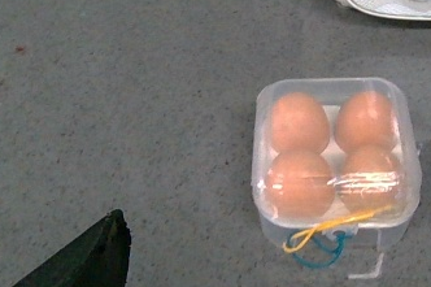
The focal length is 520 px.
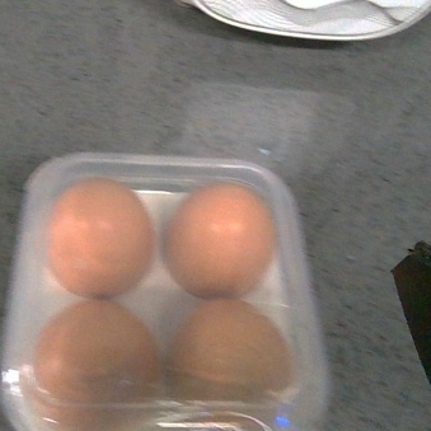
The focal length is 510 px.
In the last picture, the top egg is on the left.
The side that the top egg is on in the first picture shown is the right.
